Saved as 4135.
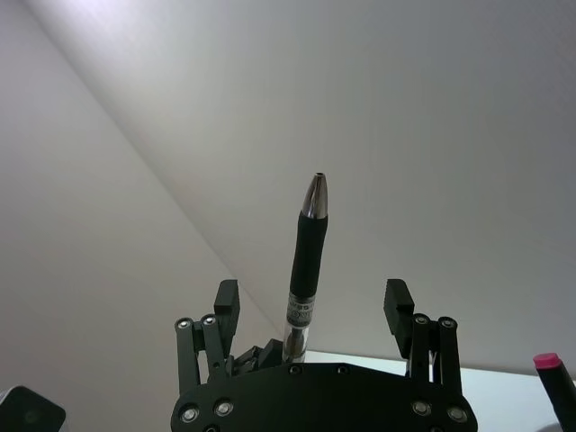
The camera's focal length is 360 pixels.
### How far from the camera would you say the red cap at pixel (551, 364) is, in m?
0.206

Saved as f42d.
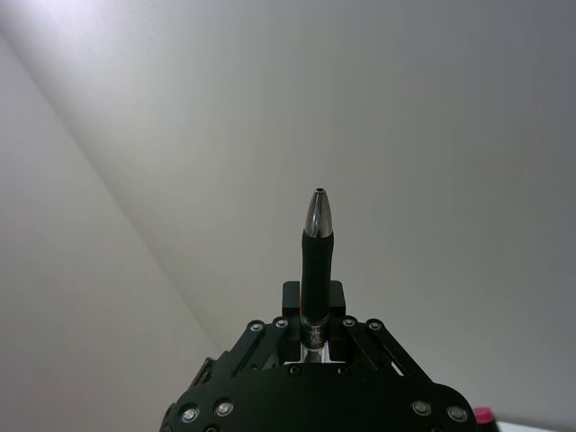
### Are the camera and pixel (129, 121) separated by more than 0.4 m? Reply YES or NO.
YES

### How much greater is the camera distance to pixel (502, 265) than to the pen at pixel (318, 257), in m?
0.161

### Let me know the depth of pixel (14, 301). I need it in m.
0.723

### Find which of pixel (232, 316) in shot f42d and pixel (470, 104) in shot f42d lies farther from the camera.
pixel (232, 316) in shot f42d

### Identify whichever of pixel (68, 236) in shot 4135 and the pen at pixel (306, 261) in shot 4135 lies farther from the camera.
pixel (68, 236) in shot 4135

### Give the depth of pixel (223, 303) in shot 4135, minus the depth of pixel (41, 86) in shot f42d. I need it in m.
-0.690

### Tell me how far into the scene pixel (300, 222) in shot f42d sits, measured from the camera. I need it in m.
0.458

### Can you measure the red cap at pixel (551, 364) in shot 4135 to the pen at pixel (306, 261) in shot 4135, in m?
0.170

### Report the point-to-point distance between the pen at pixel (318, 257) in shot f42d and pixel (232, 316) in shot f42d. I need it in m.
0.667

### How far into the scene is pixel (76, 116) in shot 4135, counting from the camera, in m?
0.870

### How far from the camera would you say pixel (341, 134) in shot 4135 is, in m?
0.399

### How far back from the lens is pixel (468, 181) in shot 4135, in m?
0.321

